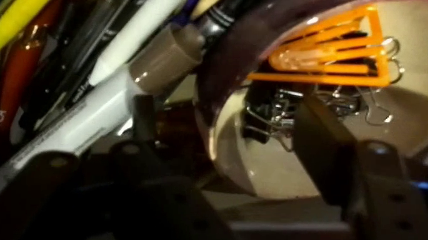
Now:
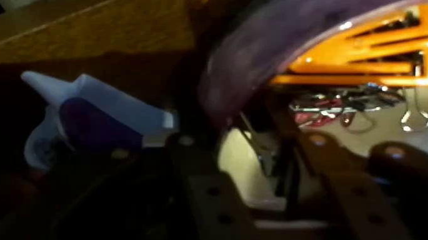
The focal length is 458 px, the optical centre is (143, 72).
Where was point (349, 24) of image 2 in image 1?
moved
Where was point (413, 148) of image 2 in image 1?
on the gripper
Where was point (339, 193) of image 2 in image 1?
on the gripper
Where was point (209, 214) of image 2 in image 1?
on the gripper
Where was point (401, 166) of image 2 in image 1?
on the gripper
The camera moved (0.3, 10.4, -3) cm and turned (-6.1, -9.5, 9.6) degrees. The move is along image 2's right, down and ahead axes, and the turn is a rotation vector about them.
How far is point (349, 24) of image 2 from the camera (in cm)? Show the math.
In image 1: it moved, so can't triangulate
Estimated depth: about 12.9 cm
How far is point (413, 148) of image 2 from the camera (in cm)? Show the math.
In image 1: it moves with the camera, so can't triangulate
Estimated depth: about 12.1 cm
